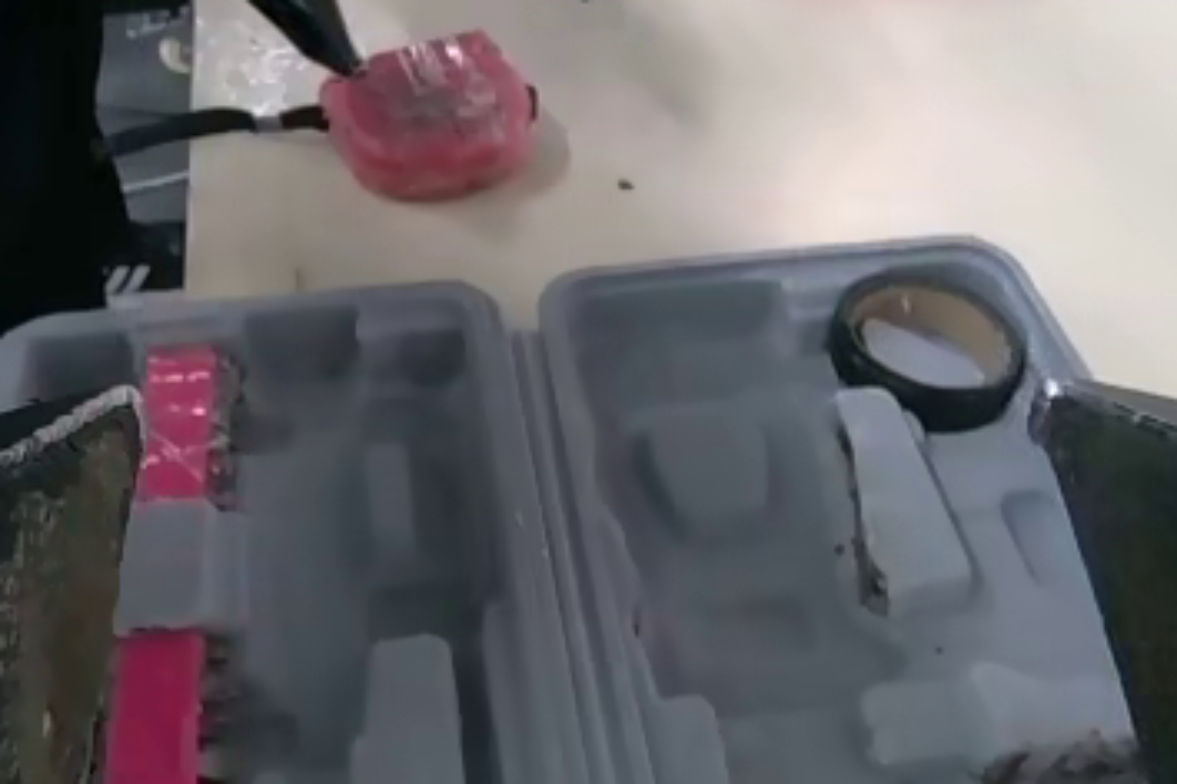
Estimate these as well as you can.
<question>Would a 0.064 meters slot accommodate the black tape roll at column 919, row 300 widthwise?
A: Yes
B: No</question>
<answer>A</answer>
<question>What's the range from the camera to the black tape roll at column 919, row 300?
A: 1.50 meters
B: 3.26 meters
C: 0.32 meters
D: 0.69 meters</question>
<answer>C</answer>
